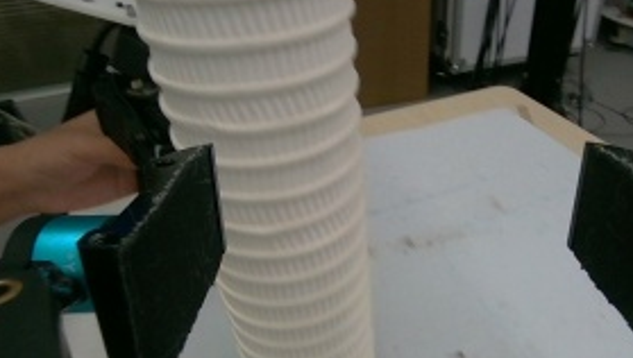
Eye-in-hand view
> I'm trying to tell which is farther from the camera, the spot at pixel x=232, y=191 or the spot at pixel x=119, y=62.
spot at pixel x=119, y=62
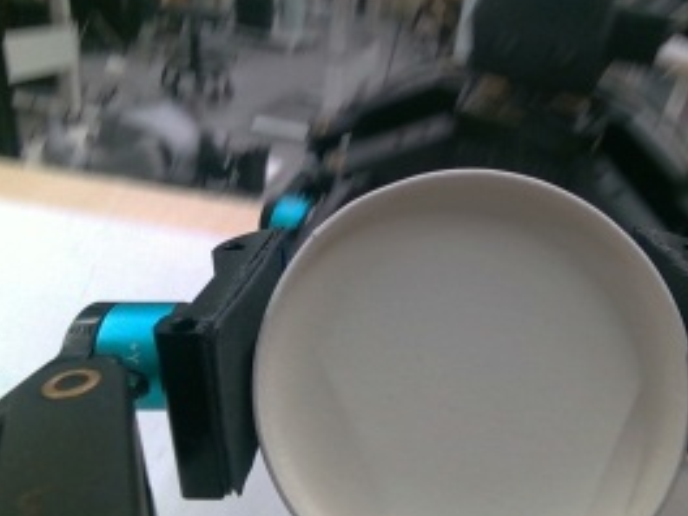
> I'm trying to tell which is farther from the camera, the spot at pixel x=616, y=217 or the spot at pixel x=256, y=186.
spot at pixel x=256, y=186
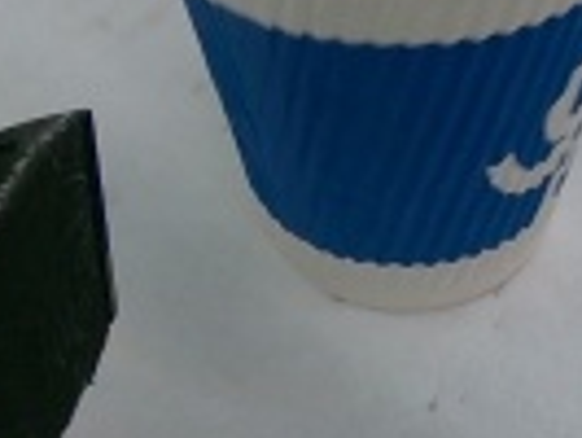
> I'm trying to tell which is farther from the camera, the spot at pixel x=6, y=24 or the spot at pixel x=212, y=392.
spot at pixel x=6, y=24
